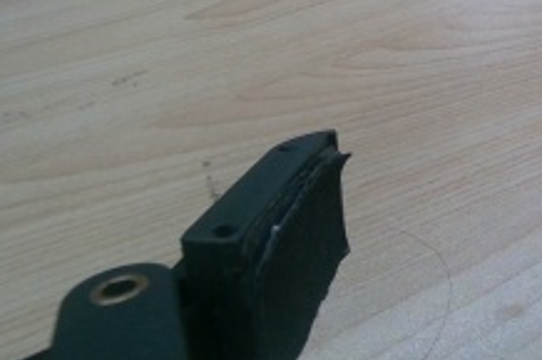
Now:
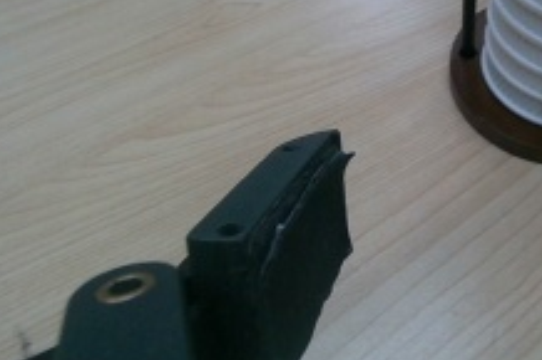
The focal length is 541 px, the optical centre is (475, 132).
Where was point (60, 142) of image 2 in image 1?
[313, 41]
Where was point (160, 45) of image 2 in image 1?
out of view
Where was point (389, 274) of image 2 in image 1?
out of view
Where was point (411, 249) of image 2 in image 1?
out of view
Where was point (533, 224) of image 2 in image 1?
out of view
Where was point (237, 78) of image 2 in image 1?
[478, 5]
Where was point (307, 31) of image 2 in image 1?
out of view
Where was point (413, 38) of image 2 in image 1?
out of view
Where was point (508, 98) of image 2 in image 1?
out of view
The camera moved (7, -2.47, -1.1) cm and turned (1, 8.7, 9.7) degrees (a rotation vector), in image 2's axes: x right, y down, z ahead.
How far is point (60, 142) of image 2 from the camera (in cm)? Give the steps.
In image 1: (313, 41)
Lens distortion: small
Corrected for the turn = (313, 41) rotated by (-1, -8.7, -9.7) degrees = (206, 83)
Parallax in x = 206 − 60 = 146 px
Pixels from centre = 206 − 475 = -269 px
Depth = (focal length × move right − pixels from centre × move ahead) / parallax = (541 × 7 − (-269) × (-1.1)) / 146 = (3787 − 295.9) / 146 = 3491.1 / 146 = 23.9 cm
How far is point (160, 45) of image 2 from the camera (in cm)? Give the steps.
In image 1: out of view, so can't triangulate
Estimated depth ≈ 27.2 cm
